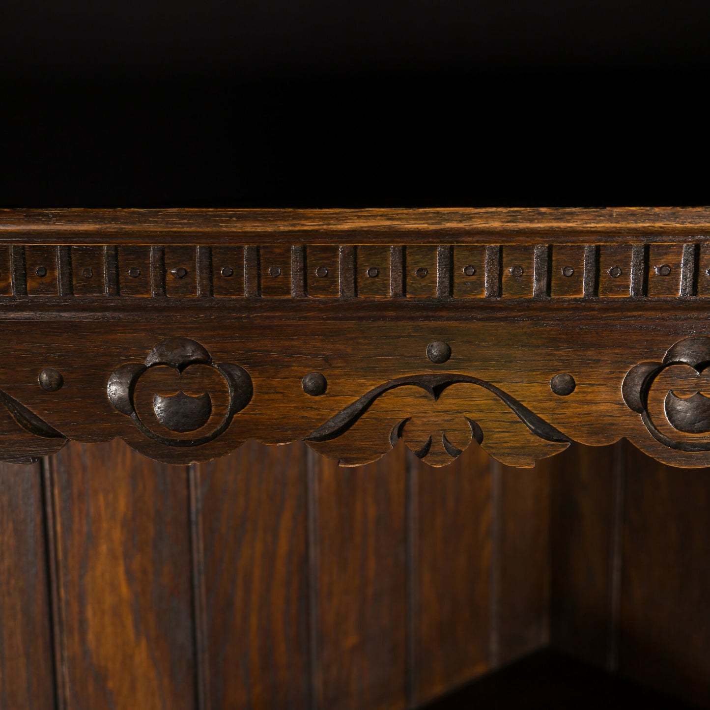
Along the camera's viewing axis, the carved square block @ <469, 272> is 24 inches out.
The estimated distance from pixel <598, 152> to the carved square block @ <469, 272> is 4 inches.
In this image, the depth of pixel <598, 152> is roughly 26 inches.
The distance from the camera to the carved rosette @ <180, 393> is 25 inches.
